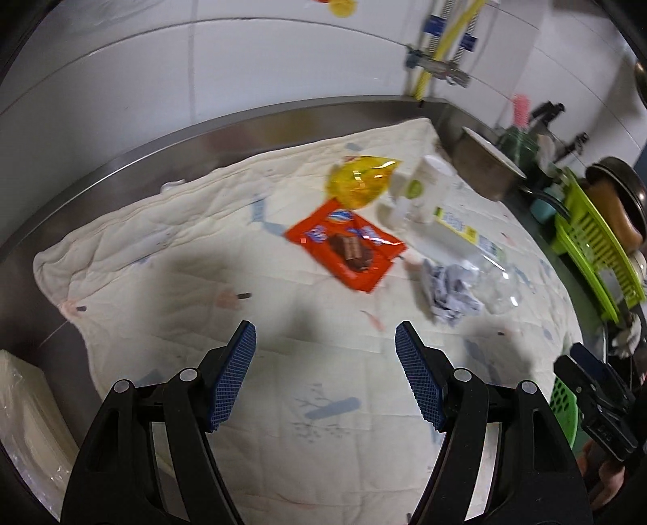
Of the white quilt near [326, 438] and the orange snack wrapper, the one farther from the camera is the orange snack wrapper.
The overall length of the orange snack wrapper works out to 10.6 cm.
